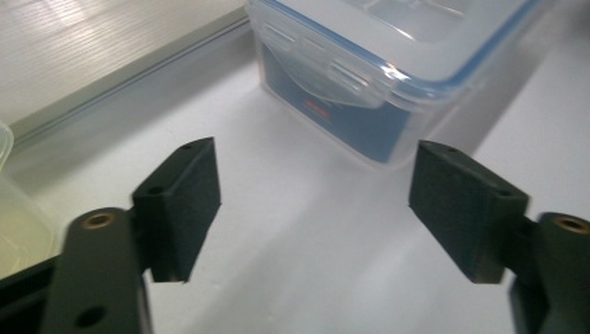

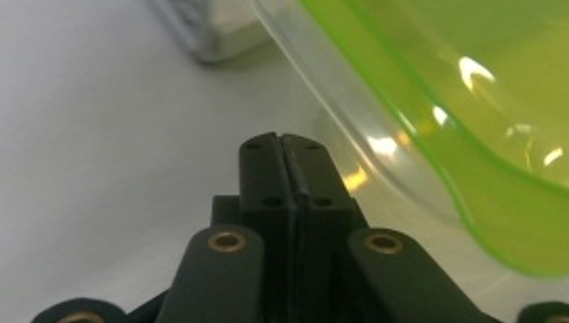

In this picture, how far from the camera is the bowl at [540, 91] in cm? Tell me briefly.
Depth: 14.5 centimeters.

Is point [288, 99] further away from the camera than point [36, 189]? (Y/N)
Y.

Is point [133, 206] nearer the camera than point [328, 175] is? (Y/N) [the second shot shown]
N.

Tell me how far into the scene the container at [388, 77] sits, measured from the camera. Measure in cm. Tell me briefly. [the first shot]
11.9 centimeters or so.

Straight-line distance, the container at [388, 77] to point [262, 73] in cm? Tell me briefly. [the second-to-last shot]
approx 10.4 centimeters

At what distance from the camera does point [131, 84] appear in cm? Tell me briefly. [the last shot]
Looks like 13.4 centimeters.

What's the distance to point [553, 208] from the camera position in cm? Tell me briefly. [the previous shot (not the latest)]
Maybe 16.4 centimeters.

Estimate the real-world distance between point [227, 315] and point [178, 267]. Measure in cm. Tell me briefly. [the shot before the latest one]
It's about 6.6 centimeters.

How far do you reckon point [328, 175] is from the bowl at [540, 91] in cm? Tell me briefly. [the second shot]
It comes to 9.0 centimeters.

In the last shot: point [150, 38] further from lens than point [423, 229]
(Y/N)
Y.

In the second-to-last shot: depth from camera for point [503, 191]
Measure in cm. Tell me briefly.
Around 7.2 centimeters.

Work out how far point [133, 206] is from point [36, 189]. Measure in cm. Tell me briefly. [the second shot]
About 2.6 centimeters.

